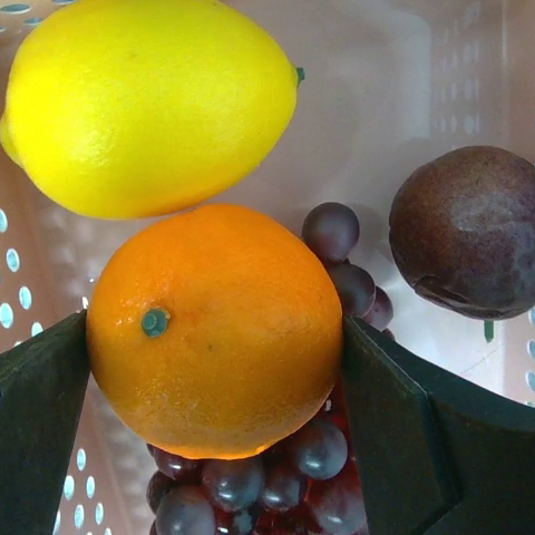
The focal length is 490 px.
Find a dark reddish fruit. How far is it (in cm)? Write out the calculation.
Position in the image: (354, 284)
Opposite edges: (346, 264), (365, 313)
Apparent size = √((365 − 346)² + (313 − 264)²) = 53 px
True size ≈ 1.8 cm
Distance = focal length × true size / apparent size = 490 × 1.8 / 53 = 16.6 cm
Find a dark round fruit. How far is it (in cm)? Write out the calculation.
Position in the image: (479, 231)
Opposite edges: (444, 305), (514, 155)
Apparent size = √((514 − 444)² + (305 − 155)²) = 166 px
True size ≈ 5.3 cm
Distance = focal length × true size / apparent size = 490 × 5.3 / 166 = 15.6 cm
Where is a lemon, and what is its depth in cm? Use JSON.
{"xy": [151, 95], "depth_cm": 12.3}
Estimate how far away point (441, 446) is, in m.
0.073
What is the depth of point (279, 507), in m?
0.166
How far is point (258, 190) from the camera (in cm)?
19.1
